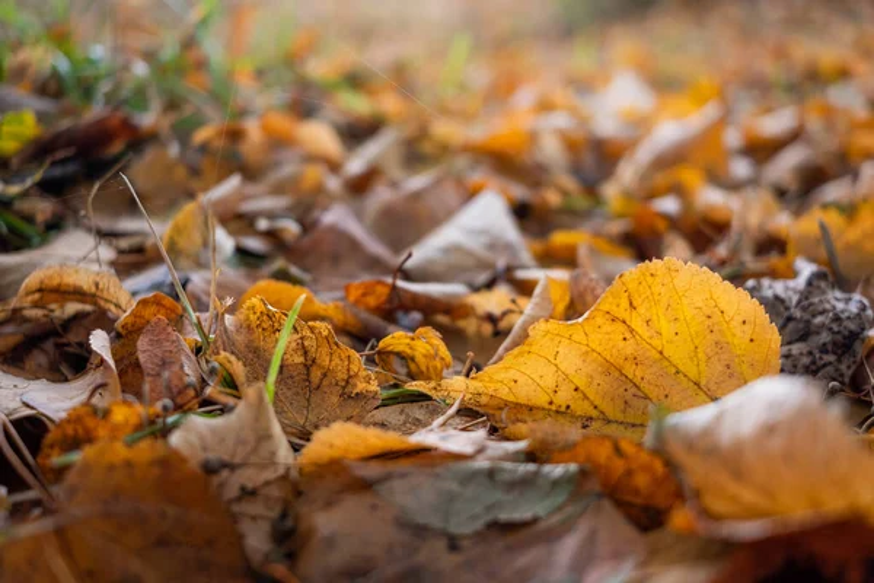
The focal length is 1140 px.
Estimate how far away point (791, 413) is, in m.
0.188
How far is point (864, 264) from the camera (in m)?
0.331
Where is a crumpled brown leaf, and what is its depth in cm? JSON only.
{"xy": [245, 465], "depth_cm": 21.7}
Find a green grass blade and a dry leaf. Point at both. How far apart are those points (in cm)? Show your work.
Green grass blade: pixel (281, 349), depth ≈ 23.2 cm
Dry leaf: pixel (630, 353), depth ≈ 24.5 cm
Offset across the image ≈ 7.3 cm
Depth offset = 24.5 − 23.2 = 1.3 cm
Total distance = √(offset across the image² + depth offset²) = √(7.3² + 1.3²) = 7.4 cm
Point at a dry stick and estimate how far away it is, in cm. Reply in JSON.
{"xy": [171, 270], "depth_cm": 24.9}
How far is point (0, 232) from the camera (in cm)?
32.6
